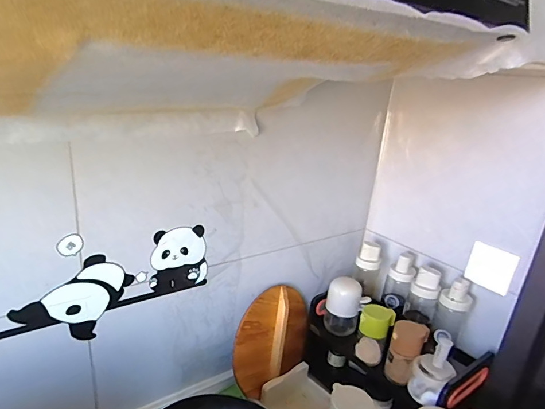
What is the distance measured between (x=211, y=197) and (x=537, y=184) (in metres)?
0.609

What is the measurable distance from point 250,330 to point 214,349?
10.6 centimetres

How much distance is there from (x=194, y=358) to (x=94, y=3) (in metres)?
0.791

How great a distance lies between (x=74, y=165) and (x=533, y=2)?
33.72 inches

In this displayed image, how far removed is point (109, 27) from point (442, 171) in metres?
0.866

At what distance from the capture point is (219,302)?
2.759ft

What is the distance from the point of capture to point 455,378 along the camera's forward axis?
2.463ft

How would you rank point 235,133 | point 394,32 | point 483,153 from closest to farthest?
point 394,32
point 235,133
point 483,153

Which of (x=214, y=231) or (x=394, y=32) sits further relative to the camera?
(x=214, y=231)

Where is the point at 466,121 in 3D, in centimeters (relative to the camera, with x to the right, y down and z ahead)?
(41.0, -17.4, 87.5)

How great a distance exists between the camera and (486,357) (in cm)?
82.6

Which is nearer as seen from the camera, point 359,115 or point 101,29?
point 101,29

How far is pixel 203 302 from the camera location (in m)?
0.812

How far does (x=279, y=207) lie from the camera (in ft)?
2.867

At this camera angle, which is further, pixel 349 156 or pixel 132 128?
pixel 349 156

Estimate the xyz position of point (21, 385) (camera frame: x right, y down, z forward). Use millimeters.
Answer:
(-424, 306, 627)

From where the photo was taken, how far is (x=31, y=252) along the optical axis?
57.7 centimetres

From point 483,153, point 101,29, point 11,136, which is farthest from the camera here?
point 483,153

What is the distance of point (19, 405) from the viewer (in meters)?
0.633

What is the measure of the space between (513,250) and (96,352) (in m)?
0.833

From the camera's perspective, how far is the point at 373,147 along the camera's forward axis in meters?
1.024

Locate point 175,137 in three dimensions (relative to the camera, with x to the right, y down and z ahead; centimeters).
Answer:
(-16.2, -11.0, 65.8)

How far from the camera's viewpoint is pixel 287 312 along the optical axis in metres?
0.929
